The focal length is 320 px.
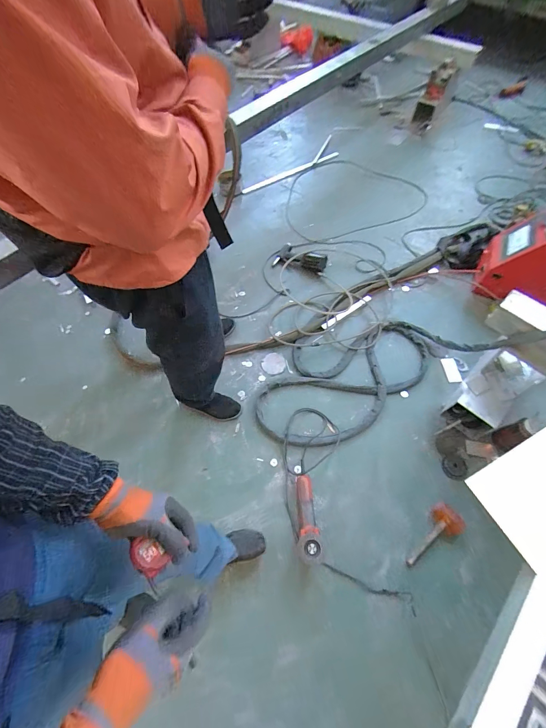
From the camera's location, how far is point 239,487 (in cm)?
118.8

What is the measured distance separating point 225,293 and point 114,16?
4.154ft

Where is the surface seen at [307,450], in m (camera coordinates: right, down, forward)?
(0.134, 0.338, 1.241)

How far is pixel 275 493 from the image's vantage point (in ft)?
3.824

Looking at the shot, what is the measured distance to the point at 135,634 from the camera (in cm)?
35.0

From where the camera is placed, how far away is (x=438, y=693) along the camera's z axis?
86.2cm

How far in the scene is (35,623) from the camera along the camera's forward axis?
0.408 m

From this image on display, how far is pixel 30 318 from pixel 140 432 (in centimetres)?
93.1

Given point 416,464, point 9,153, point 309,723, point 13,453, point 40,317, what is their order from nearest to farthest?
point 9,153
point 13,453
point 309,723
point 416,464
point 40,317

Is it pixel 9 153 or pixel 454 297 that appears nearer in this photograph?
pixel 9 153

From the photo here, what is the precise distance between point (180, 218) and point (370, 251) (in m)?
1.603

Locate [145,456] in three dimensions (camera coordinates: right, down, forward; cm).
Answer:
(-50.4, 36.5, 125.1)

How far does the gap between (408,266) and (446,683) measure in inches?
65.10

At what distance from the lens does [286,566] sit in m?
1.068

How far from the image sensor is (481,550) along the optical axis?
1.038 metres

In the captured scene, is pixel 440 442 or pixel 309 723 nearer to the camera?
pixel 309 723

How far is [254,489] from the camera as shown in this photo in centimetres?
118.2

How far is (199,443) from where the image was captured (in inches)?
50.57

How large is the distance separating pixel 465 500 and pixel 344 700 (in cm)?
70.8

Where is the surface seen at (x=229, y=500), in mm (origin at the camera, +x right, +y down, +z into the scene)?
(-161, 502, 1164)

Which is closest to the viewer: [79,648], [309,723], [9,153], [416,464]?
[9,153]

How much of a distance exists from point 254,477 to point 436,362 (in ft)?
3.107

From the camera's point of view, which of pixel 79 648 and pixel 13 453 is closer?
pixel 13 453
